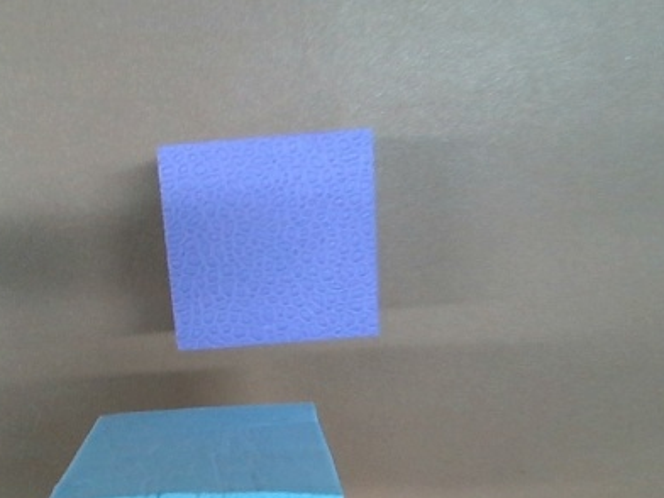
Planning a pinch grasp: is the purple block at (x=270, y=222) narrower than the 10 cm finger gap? yes
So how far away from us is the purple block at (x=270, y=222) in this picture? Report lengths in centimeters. 18.1 cm
